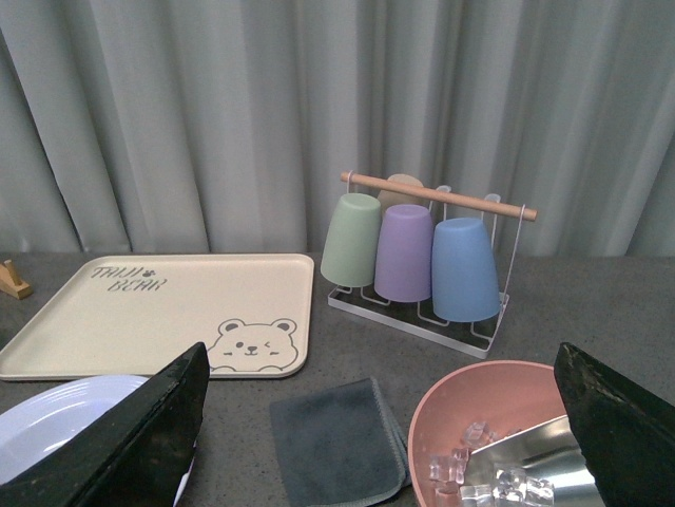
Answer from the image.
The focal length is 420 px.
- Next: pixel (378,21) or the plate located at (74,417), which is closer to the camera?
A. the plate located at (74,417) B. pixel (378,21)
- A. the plate located at (74,417)
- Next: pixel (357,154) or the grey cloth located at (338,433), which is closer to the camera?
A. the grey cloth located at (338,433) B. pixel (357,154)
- A. the grey cloth located at (338,433)
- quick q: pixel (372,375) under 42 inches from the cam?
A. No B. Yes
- B. Yes
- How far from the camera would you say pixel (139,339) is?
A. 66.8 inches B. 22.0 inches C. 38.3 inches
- B. 22.0 inches
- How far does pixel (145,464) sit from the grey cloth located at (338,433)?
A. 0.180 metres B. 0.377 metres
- B. 0.377 metres
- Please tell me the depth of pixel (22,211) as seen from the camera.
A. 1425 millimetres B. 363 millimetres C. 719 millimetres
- C. 719 millimetres
